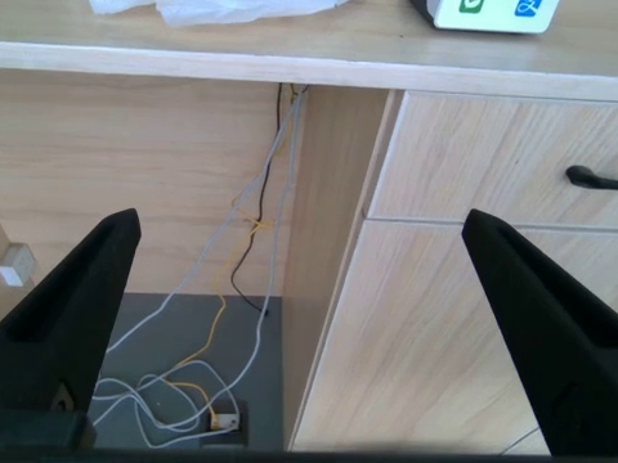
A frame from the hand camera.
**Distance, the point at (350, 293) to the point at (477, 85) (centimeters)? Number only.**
26.7

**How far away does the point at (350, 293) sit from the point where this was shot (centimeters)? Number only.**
49.1

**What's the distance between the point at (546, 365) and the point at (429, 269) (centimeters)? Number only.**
38.2

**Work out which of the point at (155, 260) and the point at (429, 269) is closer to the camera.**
point at (429, 269)

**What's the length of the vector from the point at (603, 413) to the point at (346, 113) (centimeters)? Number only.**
40.5

